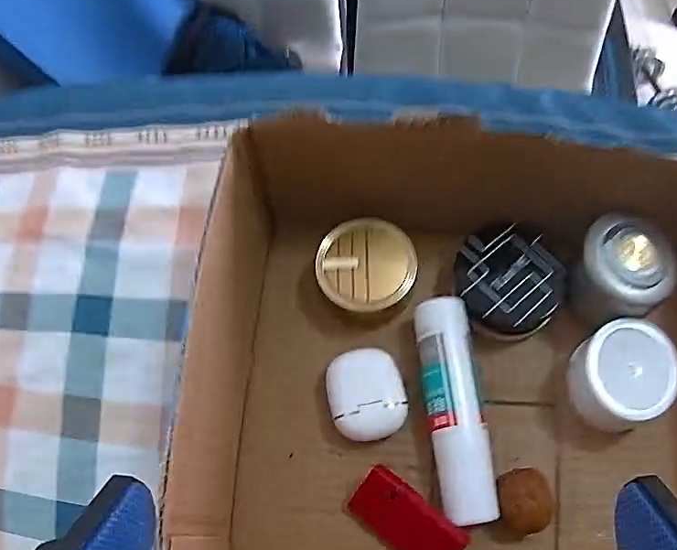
Is the spot at pixel (x=227, y=374) further back in the scene than the spot at pixel (x=290, y=211)?

no

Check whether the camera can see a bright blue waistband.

no

Locate a black tin and estimate the distance from the camera (metres). Write "null" for anything that's not in the picture.

(x=510, y=280), 0.344 m

Where in the image can you see a walnut? Write "null" for anything that's not in the picture.

(x=528, y=500)

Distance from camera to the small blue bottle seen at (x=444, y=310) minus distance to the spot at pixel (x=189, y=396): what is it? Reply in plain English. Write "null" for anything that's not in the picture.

null

